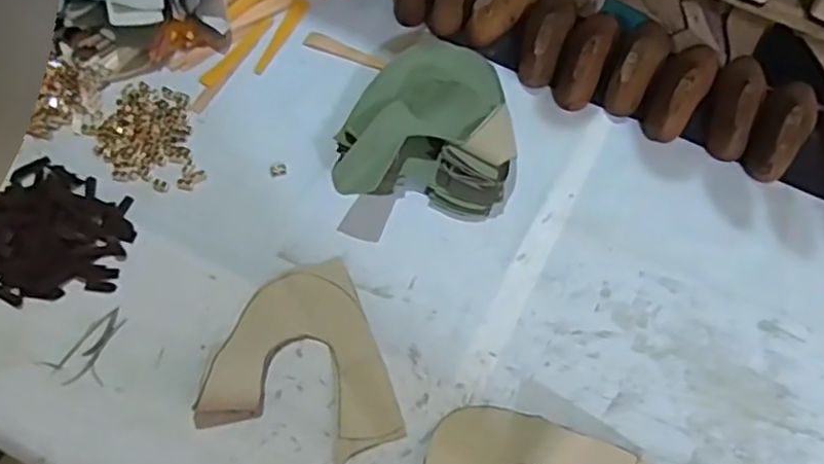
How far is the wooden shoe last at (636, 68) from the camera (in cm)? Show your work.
Edges: (659, 23), (607, 112)
Actual size ≈ 11.2 cm
Size in pixels = √((659 - 607)² + (112 - 23)²) = 103 px
Focal length ≈ 680 px
Distance from the camera = focal length · actual size / size in pixels = 680 · 11.2 / 103 = 73.9 cm
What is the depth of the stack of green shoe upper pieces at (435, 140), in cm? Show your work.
Edges: (335, 139), (515, 139)
Actual size ≈ 18.5 cm
Size in pixels = 515 - 335 = 180 px
Distance from the camera = focal length · actual size / size in pixels = 680 · 18.5 / 180 = 69.9 cm
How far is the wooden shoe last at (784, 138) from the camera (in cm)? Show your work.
Edges: (804, 83), (757, 180)
Actual size ≈ 11.0 cm
Size in pixels = √((804 - 757)² + (180 - 83)²) = 108 px
Distance from the camera = focal length · actual size / size in pixels = 680 · 11.0 / 108 = 69.3 cm
